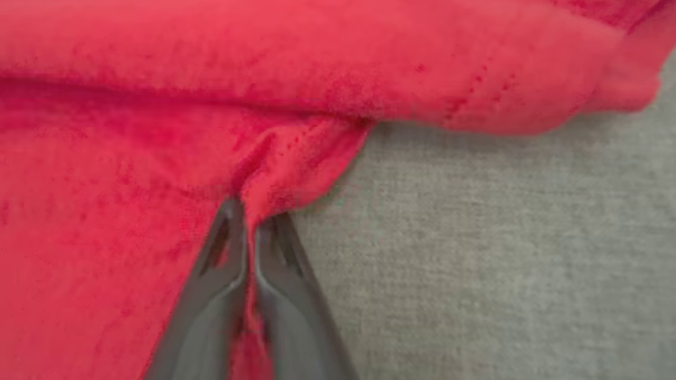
distance from camera to the surface at (53, 89)	111mm
the surface at (143, 106) z-depth	112mm
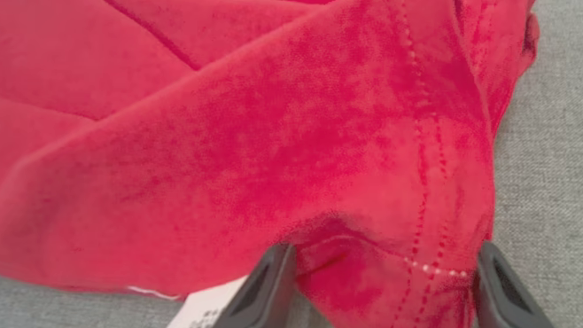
distance from camera to the surface at (169, 144)	131mm
the surface at (546, 285) z-depth	99mm
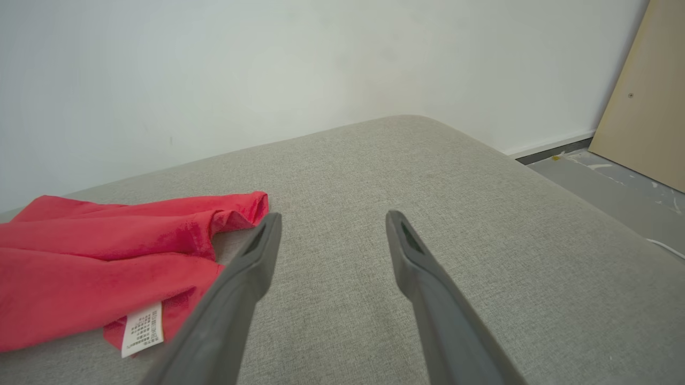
distance from camera to the surface at (593, 104)	800mm
the surface at (305, 56) z-depth	527mm
